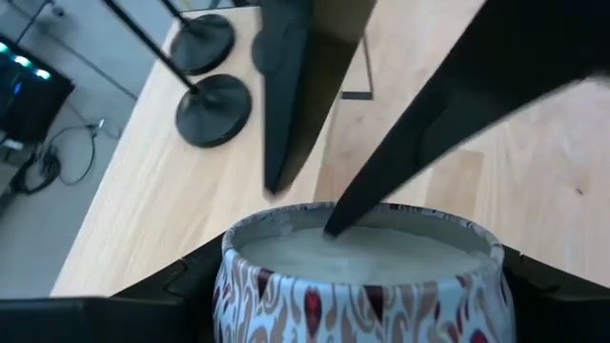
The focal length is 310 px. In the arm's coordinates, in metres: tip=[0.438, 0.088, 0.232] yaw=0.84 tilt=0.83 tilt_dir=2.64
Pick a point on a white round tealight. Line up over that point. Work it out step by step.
White round tealight: at (376, 256)
Where the gripper would land: (335, 228)
Error right in the image ≈ 0.013 m
Error up in the image ≈ -0.013 m
Image right, in the arm's axes = (cos(yaw), sin(yaw)) = (cos(0.84), sin(0.84)) = (0.667, 0.745)
Image up, in the arm's axes = (-sin(yaw), cos(yaw)) = (-0.745, 0.667)
Move = error right * image right + error up * image up = 0.013 * (0.667, 0.745) + (-0.013) * (-0.745, 0.667) = (0.018, 0.001) m
Goal = tip + move = (0.438, 0.088) + (0.018, 0.001) = (0.456, 0.089) m
Distance to move = sqrt(0.018^2 + 0.001^2) = 0.018 m
Already lined up (within 0.02 m)? 0.018 < 0.02, so yes
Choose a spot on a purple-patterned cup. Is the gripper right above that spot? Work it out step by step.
Purple-patterned cup: at (278, 308)
Where the gripper would land: (335, 228)
Error right in the image ≈ -0.004 m
Error up in the image ≈ -0.028 m
Image right, in the arm's axes = (cos(yaw), sin(yaw)) = (cos(0.84), sin(0.84)) = (0.667, 0.745)
Image up, in the arm's axes = (-sin(yaw), cos(yaw)) = (-0.745, 0.667)
Move = error right * image right + error up * image up = -0.004 * (0.667, 0.745) + (-0.028) * (-0.745, 0.667) = (0.018, -0.022) m
Goal = tip + move = (0.438, 0.088) + (0.018, -0.022) = (0.456, 0.066) m
Distance to move = sqrt(0.018^2 + (-0.022)^2) = 0.028 m
Lined up (within 0.02 m)? 0.028 >= 0.02, so no
